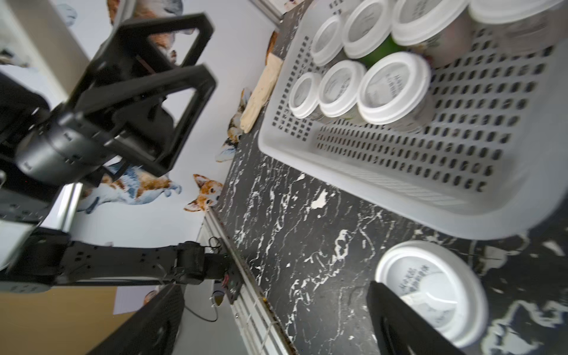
- Does the white lattice basket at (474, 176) lie left or right of the jaws?
- Right.
- What is the lateral distance, with direction, from the gripper tips to the yogurt cup at (395, 102)? Measure in centimetres.
- Right: 12.1 cm.
- How far does the arm still need to advance before the fingertips are even with the white lattice basket? Measure in centimetres.
- 12.0 cm.
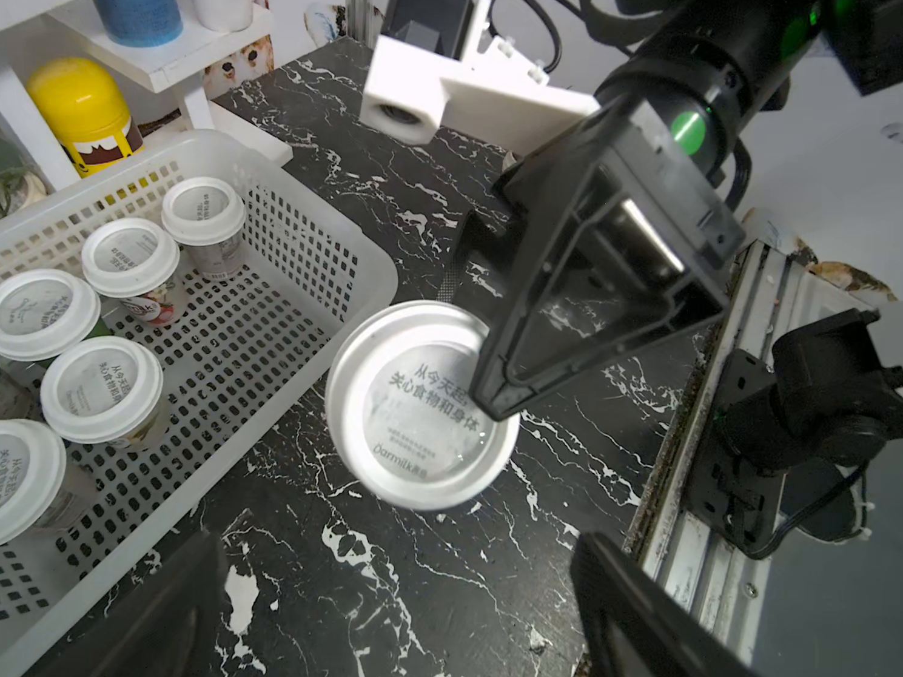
- Does the yogurt cup at (0, 486) lie left or right of the jaws?
- Left.
- How far does the arm still need to advance before the fingertips are even with the yogurt cup at (0, 486)? Measure in centimetres.
- 11.6 cm.
